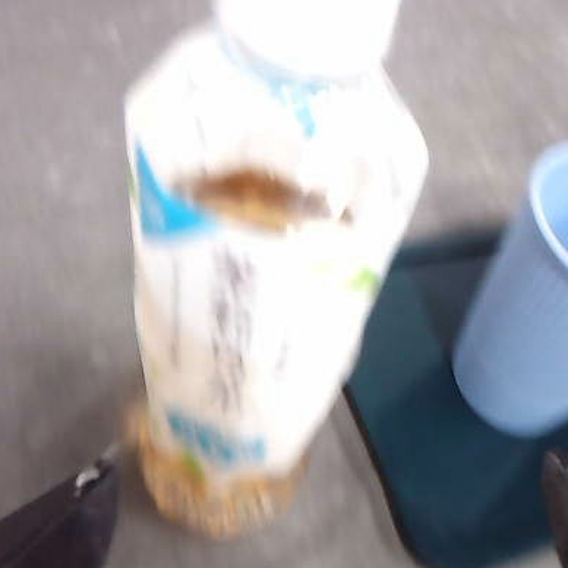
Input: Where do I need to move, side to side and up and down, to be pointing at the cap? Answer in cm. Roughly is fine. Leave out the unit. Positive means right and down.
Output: (0, -8)
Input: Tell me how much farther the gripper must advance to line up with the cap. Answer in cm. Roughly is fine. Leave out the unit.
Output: 1
